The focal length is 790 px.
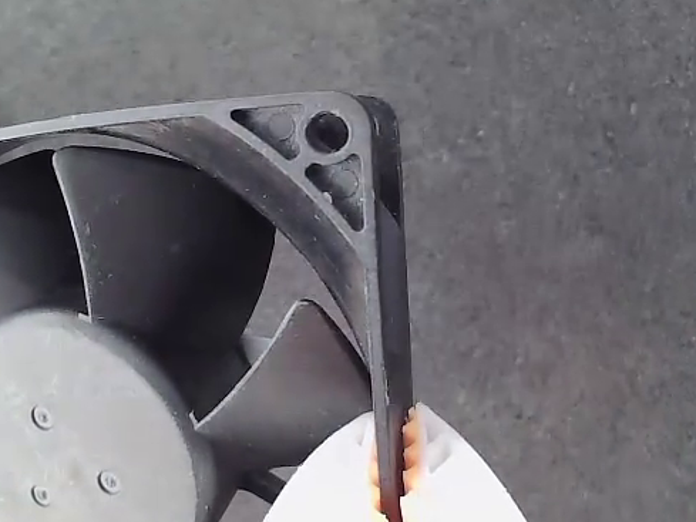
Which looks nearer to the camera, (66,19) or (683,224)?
(683,224)

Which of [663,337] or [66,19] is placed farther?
[66,19]

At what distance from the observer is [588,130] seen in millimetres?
210

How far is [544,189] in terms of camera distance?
0.214 metres

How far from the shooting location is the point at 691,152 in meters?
0.205

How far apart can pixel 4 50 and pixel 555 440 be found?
8.78 inches

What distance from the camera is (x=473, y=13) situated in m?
0.212

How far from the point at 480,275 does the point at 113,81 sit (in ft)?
0.422

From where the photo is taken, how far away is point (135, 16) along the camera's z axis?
0.753ft

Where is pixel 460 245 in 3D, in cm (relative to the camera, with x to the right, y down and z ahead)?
(3.1, -0.4, 22.0)

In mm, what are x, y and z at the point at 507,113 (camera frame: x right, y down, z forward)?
(44, -42, 214)

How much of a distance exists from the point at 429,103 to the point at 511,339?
7.1 cm

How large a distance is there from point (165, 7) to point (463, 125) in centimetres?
10.0

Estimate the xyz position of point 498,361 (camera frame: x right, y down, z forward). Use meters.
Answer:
(0.043, 0.029, 0.221)

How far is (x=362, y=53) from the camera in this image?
0.219 metres

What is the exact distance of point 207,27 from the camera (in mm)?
226

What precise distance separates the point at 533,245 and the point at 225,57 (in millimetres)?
106

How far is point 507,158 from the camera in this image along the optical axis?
21.5 cm

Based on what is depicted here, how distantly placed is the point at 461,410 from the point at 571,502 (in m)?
0.045

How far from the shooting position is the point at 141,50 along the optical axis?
0.230m

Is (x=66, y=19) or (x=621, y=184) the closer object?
(x=621, y=184)
